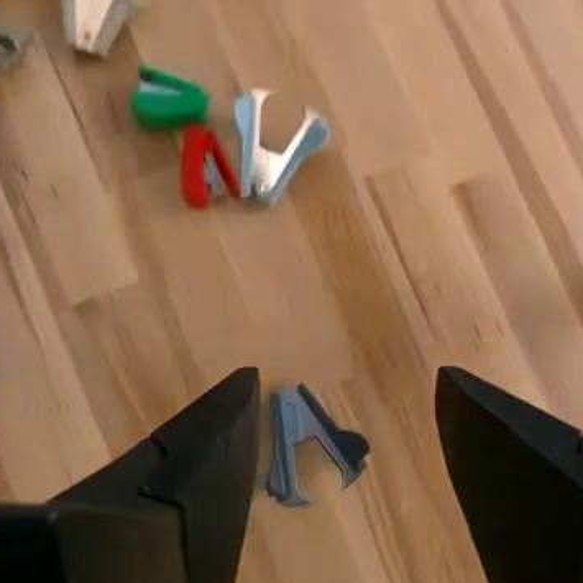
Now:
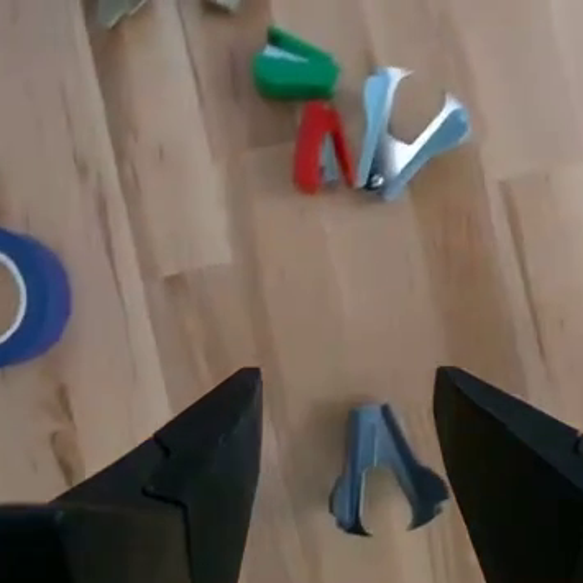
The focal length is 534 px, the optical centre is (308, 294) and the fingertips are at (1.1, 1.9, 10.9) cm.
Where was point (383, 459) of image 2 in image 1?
[308, 432]
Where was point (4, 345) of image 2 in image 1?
out of view
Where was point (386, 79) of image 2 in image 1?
[252, 100]
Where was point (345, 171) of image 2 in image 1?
[230, 185]
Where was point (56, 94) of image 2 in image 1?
out of view
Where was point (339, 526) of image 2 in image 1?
[278, 499]
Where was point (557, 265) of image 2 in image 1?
[424, 241]
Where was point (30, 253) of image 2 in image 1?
out of view
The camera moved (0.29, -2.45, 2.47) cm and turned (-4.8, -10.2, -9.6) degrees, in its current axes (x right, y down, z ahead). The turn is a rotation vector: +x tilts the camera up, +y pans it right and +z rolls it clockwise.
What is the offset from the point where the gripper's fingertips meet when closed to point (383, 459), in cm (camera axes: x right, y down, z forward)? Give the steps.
In image 1: (308, 432)
Lens distortion: small
Corrected for the turn = (308, 432) rotated by (4.8, 10.2, 9.6) degrees = (383, 393)
Disparity in y = 393 - 459 = -66 px
Pixels from centre = 393 - 294 = 99 px
Depth = (focal length · move down - pixels from centre · move ahead) / disparity = (534 · (-2.45) - 99 · 2.47) / (-66) = (-1308.3 - 244.53) / (-66) = -1552.83 / (-66) = 23.5 cm
Right of the camera = (x - centre x) · depth / focal length = (383 - 308) · 23.5 / 534 = 3.3 cm
Down from the camera = (y - centre y) · depth / focal length = (459 - 294) · 23.5 / 534 = 7.3 cm
Offset = (right, down, depth) - fingertips = (3.3, 7.3, 23.5) - (1.1, 1.9, 10.9) = (2.2, 5.4, 12.6) cm
If I closed now, would that point be between the fingertips? no
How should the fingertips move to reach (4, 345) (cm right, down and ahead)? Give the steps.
In image 1: out of view, so can't triangulate
Depth ≈ 22.4 cm
Right of the camera ≈ -12.9 cm
Down from the camera ≈ 2.2 cm
Offset = (right, down, depth) - fingertips = (-12.9, 2.2, 22.4) - (1.1, 1.9, 10.9) = (-14.0, 0.3, 11.5) cm
If I closed now, would that point be between the fingertips? no
